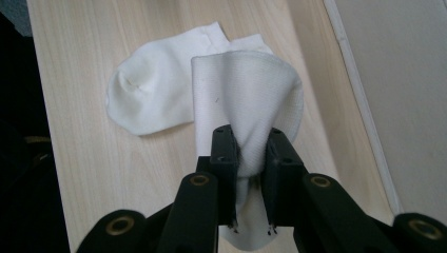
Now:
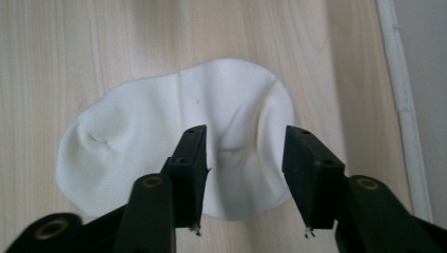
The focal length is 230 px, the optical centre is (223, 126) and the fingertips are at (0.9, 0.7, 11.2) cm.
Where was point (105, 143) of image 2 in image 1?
[138, 87]
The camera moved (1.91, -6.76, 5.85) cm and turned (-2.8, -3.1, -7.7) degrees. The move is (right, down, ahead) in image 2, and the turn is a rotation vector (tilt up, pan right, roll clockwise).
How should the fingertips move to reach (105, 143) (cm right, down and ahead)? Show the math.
Same point in image 1: (138, 87)
Lens distortion: small
Without the rotation = (138, 87) rotated by (2.8, 3.1, 7.7) degrees = (158, 66)
Shift in y = 66 - 143 = -77 px
Pixels from centre = 66 - 126 = -60 px
Depth = (focal length × move down - pixels from centre × move ahead) / shift = (230 × (-6.76) - (-60) × 5.85) / (-77) = (-1554.8 - (-351)) / (-77) = -1203.8 / (-77) = 15.6 cm
Right of the camera = (x - centre x) × depth / focal length = (105 - 223) × 15.6 / 230 = -8.0 cm
Down from the camera = (y - centre y) × depth / focal length = (143 - 126) × 15.6 / 230 = 1.2 cm
Offset = (right, down, depth) - fingertips = (-8.0, 1.2, 15.6) - (0.9, 0.7, 11.2) = (-8.9, 0.5, 4.4) cm
Would the fingertips close on that exact spot? no
